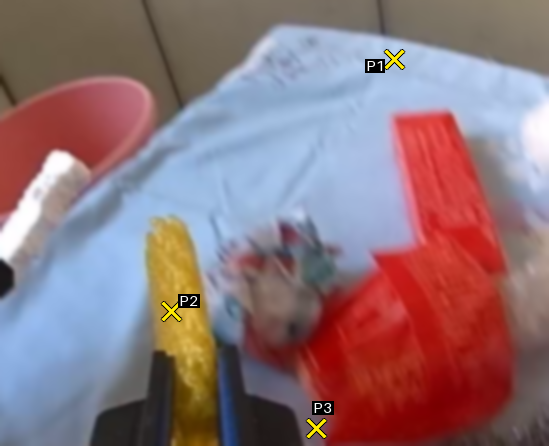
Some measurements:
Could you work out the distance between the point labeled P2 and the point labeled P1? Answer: Roughly 34.1 centimetres.
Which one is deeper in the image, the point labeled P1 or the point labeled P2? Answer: The point labeled P1.
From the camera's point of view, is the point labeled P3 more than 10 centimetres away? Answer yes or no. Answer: Yes.
